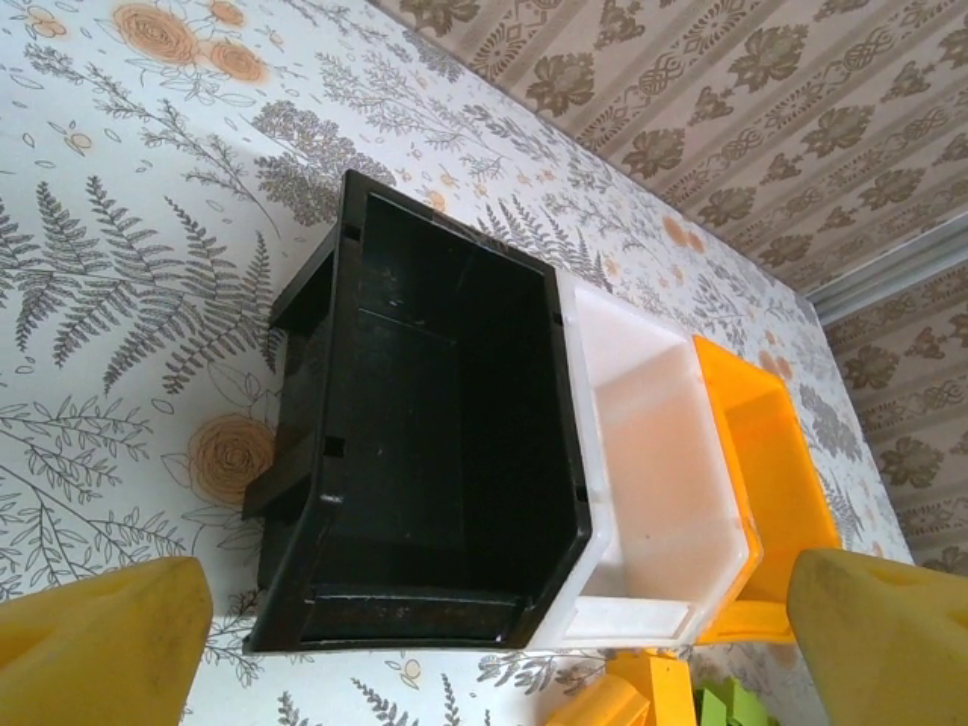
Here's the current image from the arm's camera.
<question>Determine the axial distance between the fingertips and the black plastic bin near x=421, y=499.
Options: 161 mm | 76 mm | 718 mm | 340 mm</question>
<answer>161 mm</answer>
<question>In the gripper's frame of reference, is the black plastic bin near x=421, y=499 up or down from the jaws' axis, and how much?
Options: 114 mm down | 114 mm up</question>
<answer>114 mm down</answer>
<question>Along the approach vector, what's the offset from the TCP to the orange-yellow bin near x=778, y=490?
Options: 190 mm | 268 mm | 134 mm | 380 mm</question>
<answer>268 mm</answer>
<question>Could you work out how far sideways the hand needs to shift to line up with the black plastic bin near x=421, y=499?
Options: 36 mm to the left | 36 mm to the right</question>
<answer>36 mm to the left</answer>
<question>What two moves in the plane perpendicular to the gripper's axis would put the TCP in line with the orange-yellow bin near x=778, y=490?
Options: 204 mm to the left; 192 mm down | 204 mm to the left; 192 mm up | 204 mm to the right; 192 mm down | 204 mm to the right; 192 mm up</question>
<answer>204 mm to the right; 192 mm down</answer>
